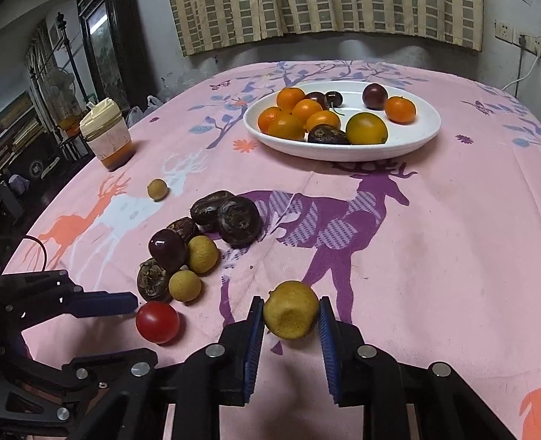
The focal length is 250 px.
[request] Estimate the distance from the camera to the spot at column 363, row 238. [m] Leave out the unit.
[reply] 0.175
[request] Estimate the distance from the camera to the spot at column 409, row 272. [m] Leave out the unit.
[reply] 0.146
[request] Estimate the distance from the camera to the spot at column 440, row 194. [m] Leave out the unit.
[reply] 0.187
